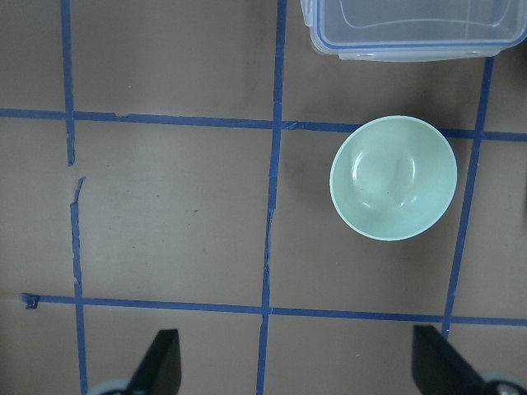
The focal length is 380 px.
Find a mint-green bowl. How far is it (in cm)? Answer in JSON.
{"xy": [394, 169], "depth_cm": 45.8}
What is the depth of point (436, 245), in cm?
48.2
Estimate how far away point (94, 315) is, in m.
0.508
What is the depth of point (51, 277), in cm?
49.8
